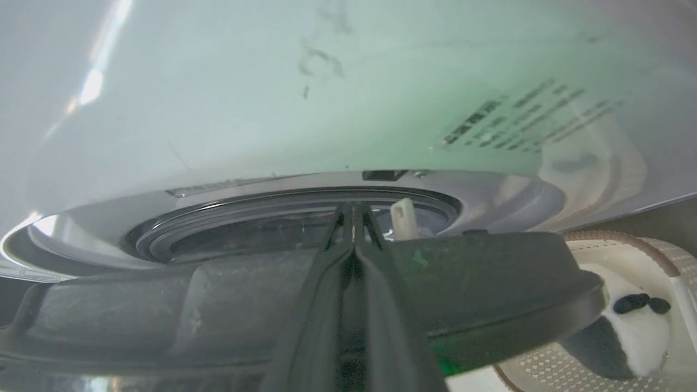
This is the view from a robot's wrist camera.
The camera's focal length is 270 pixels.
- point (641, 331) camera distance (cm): 30.4
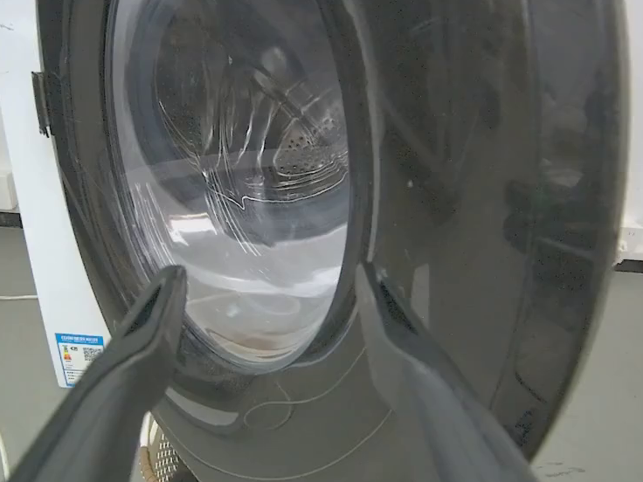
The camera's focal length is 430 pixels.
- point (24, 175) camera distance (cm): 45.9
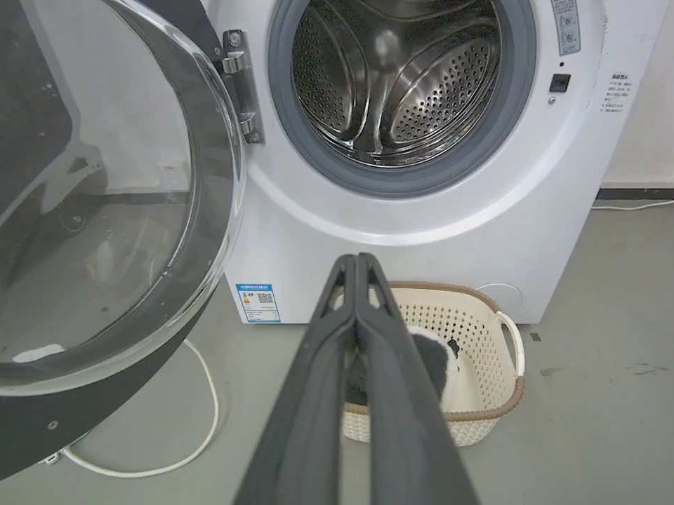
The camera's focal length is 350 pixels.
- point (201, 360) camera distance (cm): 69.8
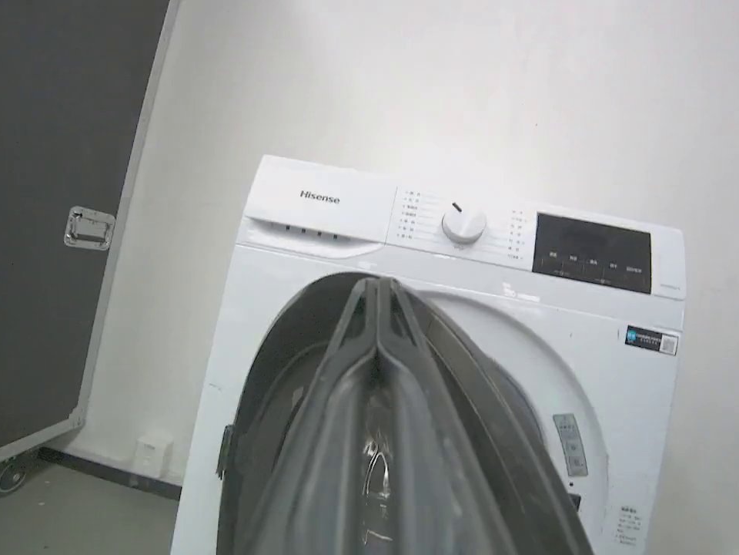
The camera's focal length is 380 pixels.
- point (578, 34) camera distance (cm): 72.8
